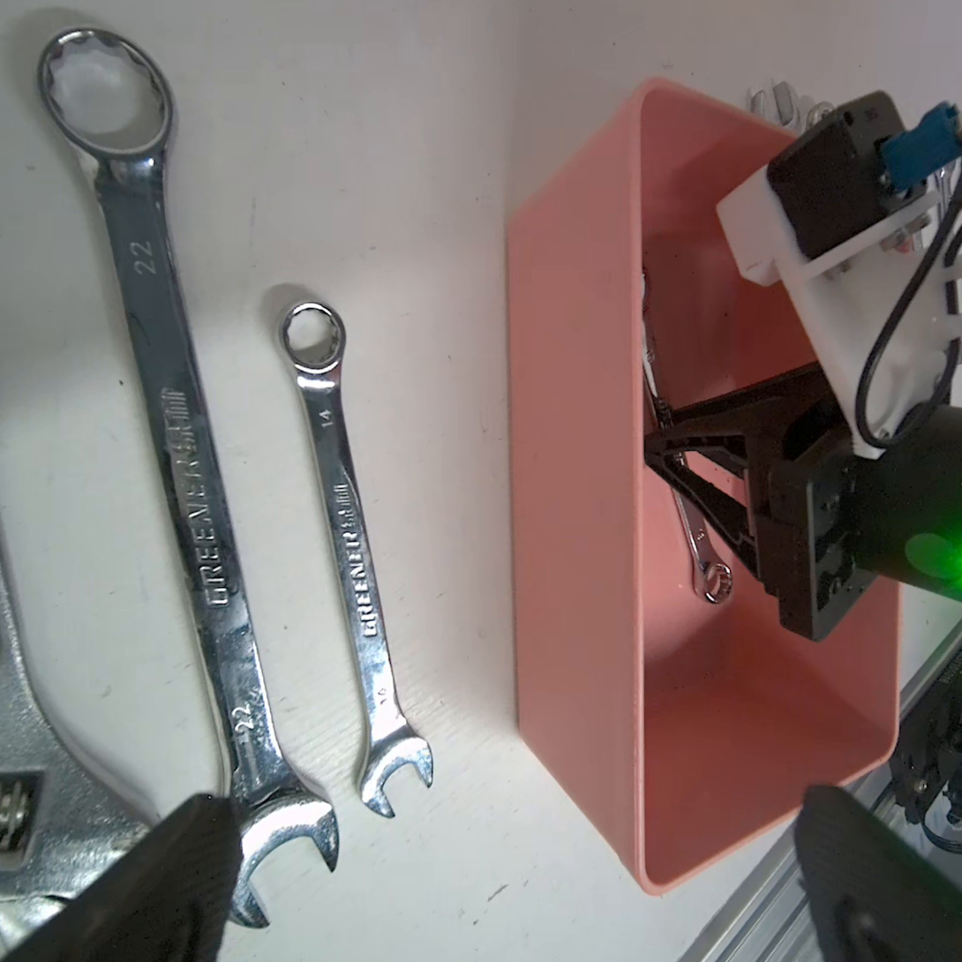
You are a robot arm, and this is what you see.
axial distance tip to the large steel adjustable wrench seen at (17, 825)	1.6 inches
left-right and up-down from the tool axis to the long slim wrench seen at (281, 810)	3.2 inches to the left, 3.7 inches down
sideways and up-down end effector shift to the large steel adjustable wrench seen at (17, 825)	5.4 inches to the left, 2.4 inches down
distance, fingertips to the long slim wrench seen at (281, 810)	5.6 inches
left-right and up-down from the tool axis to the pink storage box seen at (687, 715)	3.1 inches to the right, 5.2 inches down
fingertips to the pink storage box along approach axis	5.6 inches
